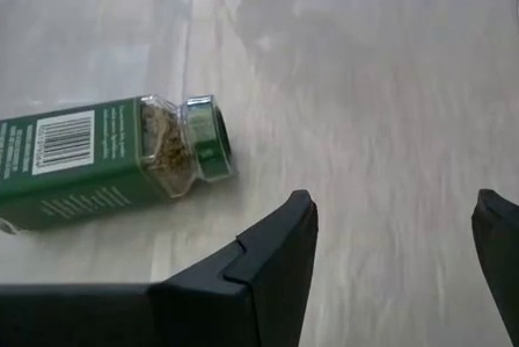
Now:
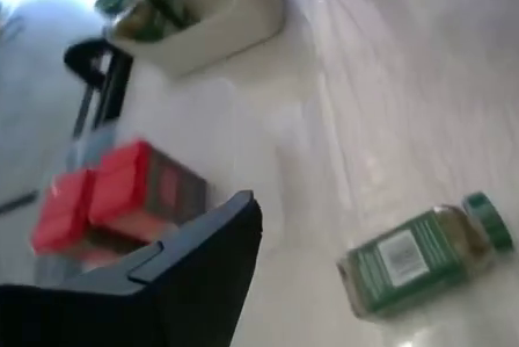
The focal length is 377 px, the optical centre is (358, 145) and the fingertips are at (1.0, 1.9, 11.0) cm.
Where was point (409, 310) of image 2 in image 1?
[77, 224]
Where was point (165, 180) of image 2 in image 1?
out of view
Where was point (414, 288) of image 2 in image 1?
[64, 185]
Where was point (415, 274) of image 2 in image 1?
[70, 165]
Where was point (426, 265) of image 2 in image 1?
[93, 158]
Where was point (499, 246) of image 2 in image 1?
[206, 161]
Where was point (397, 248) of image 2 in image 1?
[64, 130]
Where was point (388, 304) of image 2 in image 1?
[19, 200]
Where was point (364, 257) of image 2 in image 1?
[8, 130]
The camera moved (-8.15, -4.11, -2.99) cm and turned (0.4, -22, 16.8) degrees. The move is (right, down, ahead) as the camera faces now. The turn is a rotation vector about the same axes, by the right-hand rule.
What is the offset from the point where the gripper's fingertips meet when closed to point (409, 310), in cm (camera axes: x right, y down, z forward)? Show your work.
Match in image 1: (77, 224)
Lens distortion: small
Without the rotation = (77, 224) rotated by (-0.4, 22, -16.8) degrees = (285, 260)
Parallax in x = 285 - 409 = -124 px
Pixels from centre = 285 - 358 = -73 px
Depth = (focal length × move right - pixels from centre × move ahead) / parallax = (377 × (-8.15) - (-73) × (-2.99)) / (-124) = (-3072.55 - 218.27) / (-124) = -3290.82 / (-124) = 26.5 cm
Right of the camera = (x - centre x) × depth / focal length = (409 - 358) × 26.5 / 377 = 3.6 cm
Down from the camera = (y - centre y) × depth / focal length = (310 - 145) × 26.5 / 377 = 11.6 cm
From the fingertips = (right, down, depth) - fingertips = (3.6, 11.6, 26.5) - (1.0, 1.9, 11.0) = (2.6, 9.7, 15.5) cm
Would the fingertips close on that exact spot? no
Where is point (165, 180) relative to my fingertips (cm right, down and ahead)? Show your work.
Match in image 1: out of view, so can't triangulate
Estimated depth ≈ 31.2 cm
Right of the camera ≈ -16.2 cm
Down from the camera ≈ 2.9 cm
From the fingertips = (right, down, depth) - fingertips = (-16.2, 2.9, 31.2) - (1.0, 1.9, 11.0) = (-17.2, 1.0, 20.2) cm
Would the fingertips close on that exact spot? no
